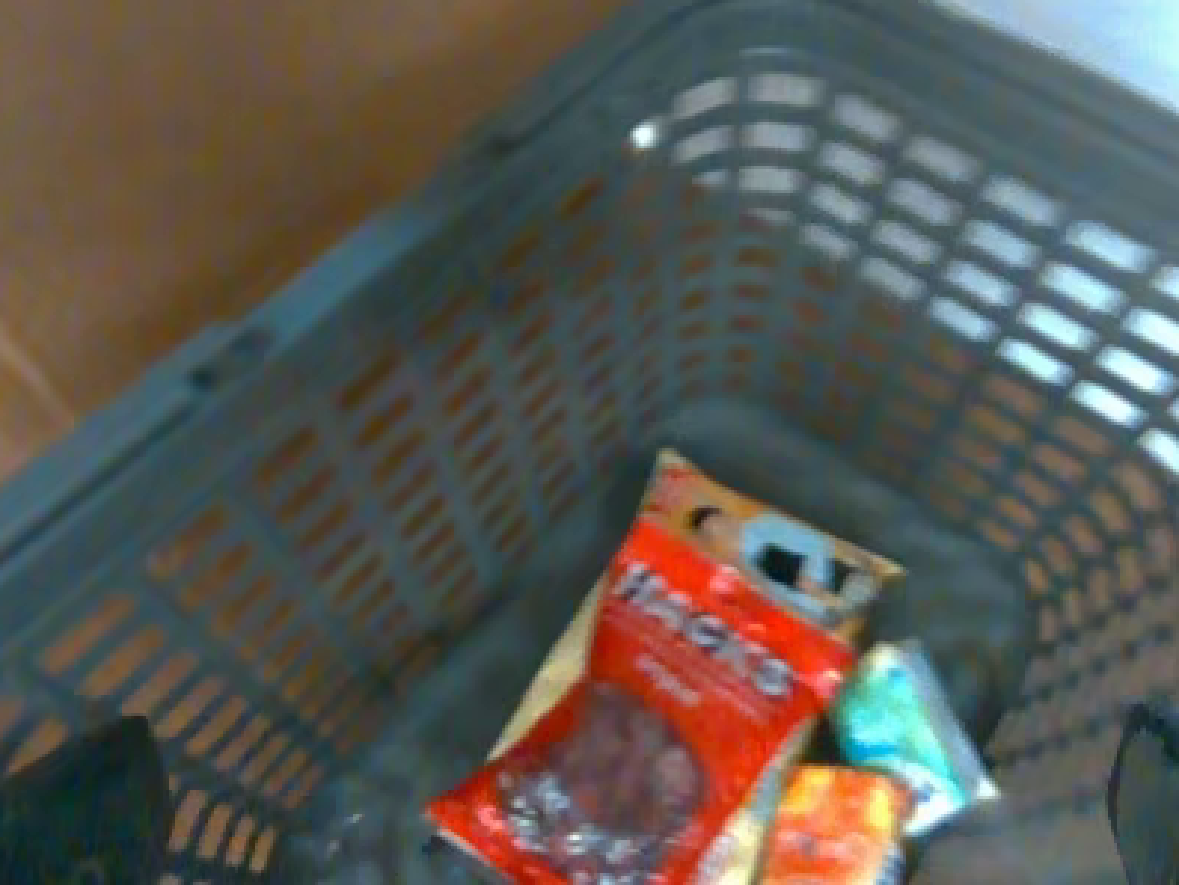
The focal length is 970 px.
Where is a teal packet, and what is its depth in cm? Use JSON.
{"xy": [892, 717], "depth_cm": 42.8}
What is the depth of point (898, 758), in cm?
42.1
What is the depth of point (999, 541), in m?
0.488
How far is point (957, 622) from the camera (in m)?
0.493
